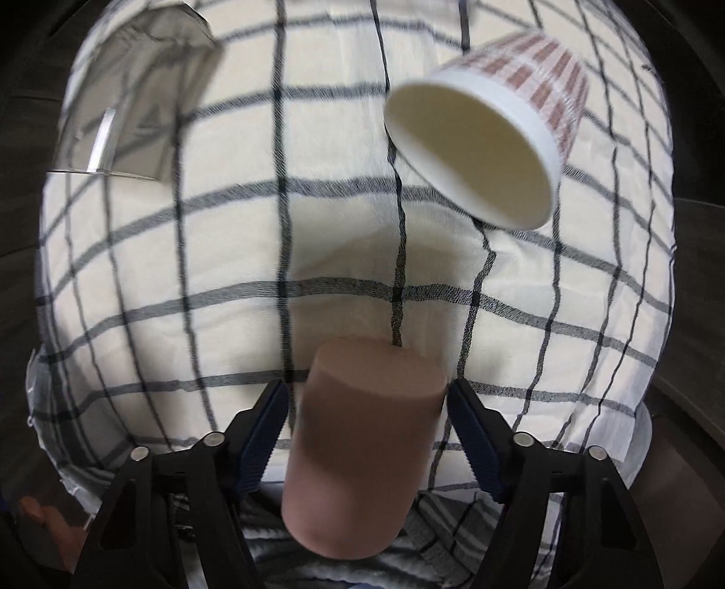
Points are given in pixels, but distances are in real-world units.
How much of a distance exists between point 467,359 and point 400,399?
7.2cm

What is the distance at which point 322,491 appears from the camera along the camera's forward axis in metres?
0.10

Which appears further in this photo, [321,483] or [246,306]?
[246,306]

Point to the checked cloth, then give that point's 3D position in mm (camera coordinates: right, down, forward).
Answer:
(181, 272), at (-102, -22, 129)

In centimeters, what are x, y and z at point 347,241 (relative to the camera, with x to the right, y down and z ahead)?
(-0.9, -3.3, 12.9)

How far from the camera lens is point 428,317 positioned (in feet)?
0.47

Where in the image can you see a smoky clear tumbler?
(136,91)

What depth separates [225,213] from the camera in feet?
0.40

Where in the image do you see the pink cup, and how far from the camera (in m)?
(363,453), 0.095 m

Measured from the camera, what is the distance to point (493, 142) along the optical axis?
0.06 meters

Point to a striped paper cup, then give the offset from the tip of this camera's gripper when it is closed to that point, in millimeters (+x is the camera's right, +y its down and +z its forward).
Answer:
(490, 136), offset (34, -87, -66)

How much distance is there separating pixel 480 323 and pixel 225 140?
0.552ft

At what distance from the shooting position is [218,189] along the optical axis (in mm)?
117

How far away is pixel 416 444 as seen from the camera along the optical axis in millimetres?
100

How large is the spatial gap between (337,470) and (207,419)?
118mm

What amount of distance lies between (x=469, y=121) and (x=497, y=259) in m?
0.09

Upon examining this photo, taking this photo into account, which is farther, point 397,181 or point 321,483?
point 397,181

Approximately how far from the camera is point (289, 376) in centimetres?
15.0

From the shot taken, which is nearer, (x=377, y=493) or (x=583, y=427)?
(x=377, y=493)

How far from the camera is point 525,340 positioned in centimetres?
15.0

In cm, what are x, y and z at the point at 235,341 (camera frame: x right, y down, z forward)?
(-7.3, 1.7, 14.3)
